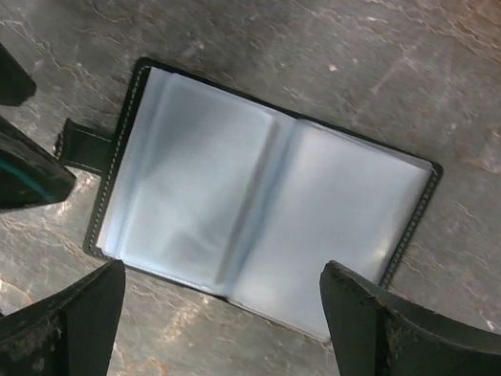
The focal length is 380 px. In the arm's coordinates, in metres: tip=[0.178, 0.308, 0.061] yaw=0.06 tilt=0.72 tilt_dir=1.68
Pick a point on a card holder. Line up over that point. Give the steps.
Card holder: pixel (257, 196)
Where the gripper would land: (224, 249)
Error right in the picture ≈ 0.017 m
Error up in the picture ≈ 0.027 m
Picture right, in the arm's axes = (cos(yaw), sin(yaw)) = (cos(0.06), sin(0.06)) = (0.998, 0.060)
Picture up, in the arm's axes = (-sin(yaw), cos(yaw)) = (-0.060, 0.998)
Move = error right × picture right + error up × picture up = 0.017 × (0.998, 0.060) + 0.027 × (-0.060, 0.998) = (0.015, 0.028) m
New position = tip + move = (0.178, 0.308) + (0.015, 0.028) = (0.193, 0.336) m
Distance to move = √(0.015² + 0.028²) = 0.032 m
Lined up already (within 0.02 m)? 0.032 ≥ 0.02, so no
